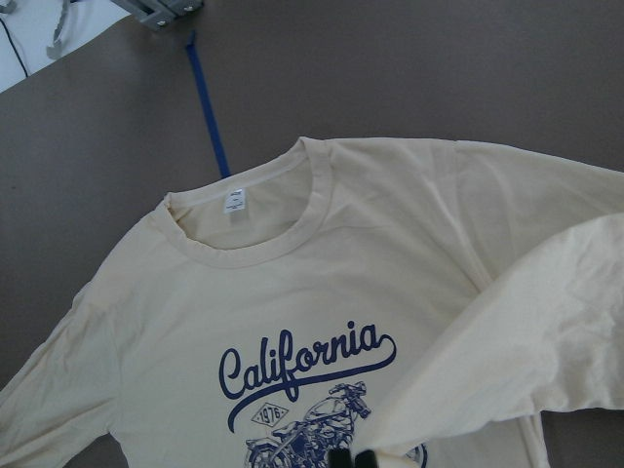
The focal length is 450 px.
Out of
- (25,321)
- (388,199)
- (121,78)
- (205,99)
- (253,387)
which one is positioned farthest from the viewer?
(25,321)

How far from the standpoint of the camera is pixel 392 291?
377mm

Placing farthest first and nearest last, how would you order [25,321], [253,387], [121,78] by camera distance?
[25,321] > [121,78] > [253,387]

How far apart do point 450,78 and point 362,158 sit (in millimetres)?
96

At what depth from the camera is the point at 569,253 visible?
11.32 inches

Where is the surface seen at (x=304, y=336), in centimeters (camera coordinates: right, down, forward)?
(-0.8, 9.3, 40.2)

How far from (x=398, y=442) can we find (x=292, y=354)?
22.4cm

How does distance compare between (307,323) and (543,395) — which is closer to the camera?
(543,395)

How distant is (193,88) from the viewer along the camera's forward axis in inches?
17.82

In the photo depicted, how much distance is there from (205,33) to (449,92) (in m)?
0.247

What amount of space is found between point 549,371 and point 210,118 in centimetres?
36.4

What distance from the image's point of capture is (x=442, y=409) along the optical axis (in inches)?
8.33

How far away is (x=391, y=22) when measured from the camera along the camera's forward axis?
0.387 m

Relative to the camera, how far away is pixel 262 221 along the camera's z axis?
0.425 meters

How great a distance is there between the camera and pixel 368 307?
0.384 m

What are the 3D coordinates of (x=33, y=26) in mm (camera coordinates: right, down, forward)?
(-415, -306, 666)

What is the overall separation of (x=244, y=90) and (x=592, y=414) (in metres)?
0.399

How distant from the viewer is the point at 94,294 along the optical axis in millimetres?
469

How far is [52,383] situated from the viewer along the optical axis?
20.18 inches

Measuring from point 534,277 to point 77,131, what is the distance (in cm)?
48.2

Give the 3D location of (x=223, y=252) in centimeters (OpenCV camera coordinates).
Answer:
(-8.7, 1.9, 43.6)

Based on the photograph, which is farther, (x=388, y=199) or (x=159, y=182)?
(x=159, y=182)

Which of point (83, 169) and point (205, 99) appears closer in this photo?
point (205, 99)
